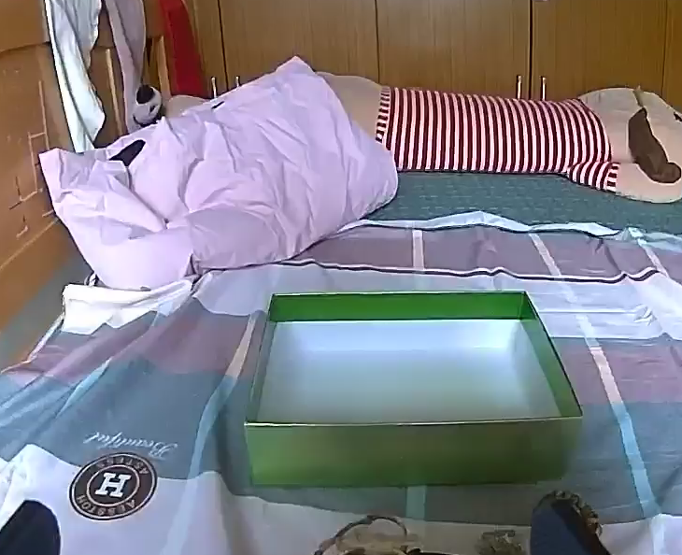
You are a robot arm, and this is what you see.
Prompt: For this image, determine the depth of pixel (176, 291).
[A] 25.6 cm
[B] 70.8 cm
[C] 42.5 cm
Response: B

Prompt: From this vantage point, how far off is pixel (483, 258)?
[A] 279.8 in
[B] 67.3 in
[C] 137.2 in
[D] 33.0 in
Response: D

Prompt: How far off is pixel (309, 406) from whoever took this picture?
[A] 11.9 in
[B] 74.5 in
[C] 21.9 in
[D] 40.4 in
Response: C

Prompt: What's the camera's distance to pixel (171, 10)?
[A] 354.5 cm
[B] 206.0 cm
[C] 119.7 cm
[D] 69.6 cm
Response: C

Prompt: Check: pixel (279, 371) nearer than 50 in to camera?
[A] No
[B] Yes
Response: B

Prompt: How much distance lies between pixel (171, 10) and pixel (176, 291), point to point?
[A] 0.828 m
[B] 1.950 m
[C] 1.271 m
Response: A

